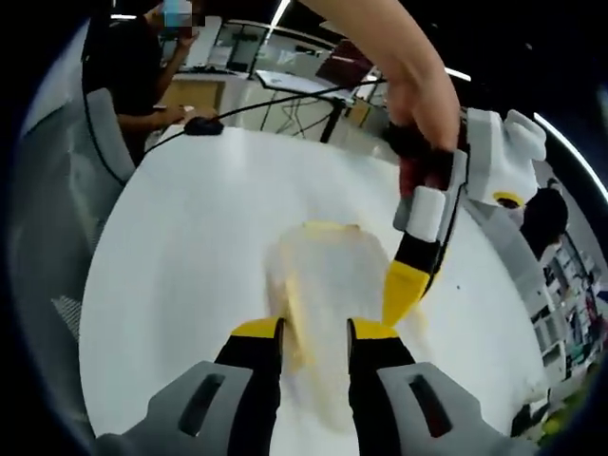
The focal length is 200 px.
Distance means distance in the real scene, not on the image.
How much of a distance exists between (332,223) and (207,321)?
0.732 feet

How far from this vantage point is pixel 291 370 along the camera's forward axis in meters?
0.149

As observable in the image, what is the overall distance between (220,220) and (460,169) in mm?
254

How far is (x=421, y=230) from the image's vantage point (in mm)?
111

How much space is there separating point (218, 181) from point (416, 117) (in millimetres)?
279

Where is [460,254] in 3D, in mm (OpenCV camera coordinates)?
(386, 60, 422)

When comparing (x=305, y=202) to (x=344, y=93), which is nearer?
(x=305, y=202)

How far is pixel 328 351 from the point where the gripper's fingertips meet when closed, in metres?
0.078

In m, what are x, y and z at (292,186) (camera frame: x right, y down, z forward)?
(-0.035, -0.077, 0.342)

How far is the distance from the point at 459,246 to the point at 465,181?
0.440 meters

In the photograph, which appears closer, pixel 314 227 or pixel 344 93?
pixel 314 227

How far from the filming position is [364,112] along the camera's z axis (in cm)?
412.8

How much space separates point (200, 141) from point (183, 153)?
67mm

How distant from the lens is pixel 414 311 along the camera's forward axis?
24.4 cm

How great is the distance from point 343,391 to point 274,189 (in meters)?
0.296

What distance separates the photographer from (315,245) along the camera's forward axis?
26.6 centimetres

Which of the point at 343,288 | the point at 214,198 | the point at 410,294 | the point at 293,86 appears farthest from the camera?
the point at 293,86

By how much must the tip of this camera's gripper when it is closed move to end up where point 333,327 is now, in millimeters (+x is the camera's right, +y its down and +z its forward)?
(11, 46, 67)

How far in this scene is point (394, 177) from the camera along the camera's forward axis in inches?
23.15

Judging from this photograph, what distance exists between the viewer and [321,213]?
12.56 inches

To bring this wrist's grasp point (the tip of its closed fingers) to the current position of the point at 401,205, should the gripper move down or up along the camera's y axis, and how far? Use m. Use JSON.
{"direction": "up", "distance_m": 0.074}

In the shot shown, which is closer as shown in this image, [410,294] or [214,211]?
[410,294]

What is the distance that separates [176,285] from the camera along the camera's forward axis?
16.1cm

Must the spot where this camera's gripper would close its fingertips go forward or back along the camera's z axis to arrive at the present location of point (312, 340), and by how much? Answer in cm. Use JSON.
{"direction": "forward", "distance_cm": 4.9}

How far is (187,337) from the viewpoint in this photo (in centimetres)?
13.4

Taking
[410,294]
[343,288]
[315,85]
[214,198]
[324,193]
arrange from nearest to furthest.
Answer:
[410,294], [343,288], [214,198], [324,193], [315,85]

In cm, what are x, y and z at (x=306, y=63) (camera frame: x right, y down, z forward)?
(-13.7, -369.9, 327.9)
